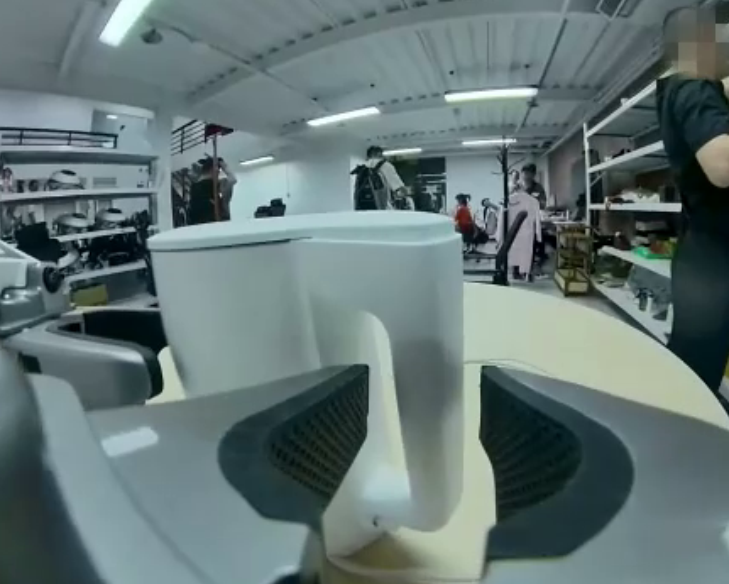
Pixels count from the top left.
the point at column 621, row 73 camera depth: 4.4 feet
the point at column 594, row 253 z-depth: 7.0 feet
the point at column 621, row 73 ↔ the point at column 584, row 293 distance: 9.2 feet
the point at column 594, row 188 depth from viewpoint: 6.8 feet
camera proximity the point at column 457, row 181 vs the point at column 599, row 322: the point at column 599, row 322
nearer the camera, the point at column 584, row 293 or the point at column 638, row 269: the point at column 638, row 269
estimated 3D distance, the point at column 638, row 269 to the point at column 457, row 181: 11.2 feet
